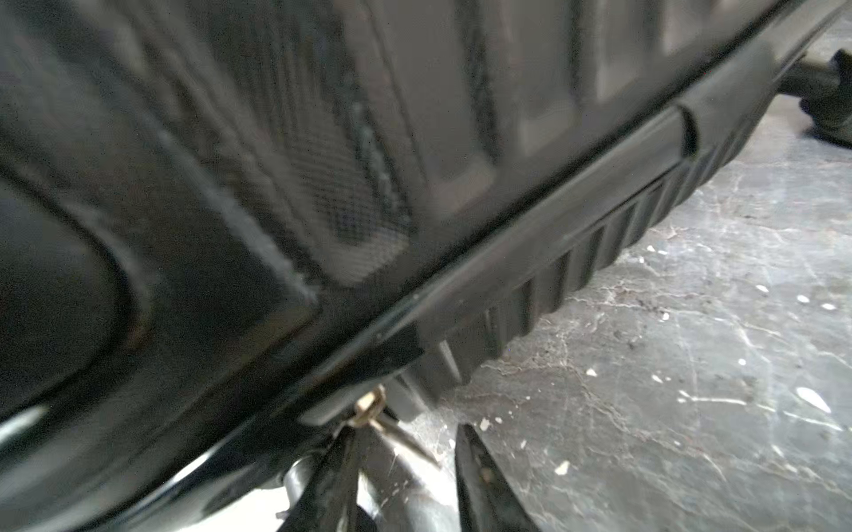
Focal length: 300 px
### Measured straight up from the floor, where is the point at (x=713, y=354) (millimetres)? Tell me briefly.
It's 0 mm up.

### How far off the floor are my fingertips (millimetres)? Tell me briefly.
The tips are 67 mm up.

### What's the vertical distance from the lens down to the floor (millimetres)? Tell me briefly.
It's 168 mm up.

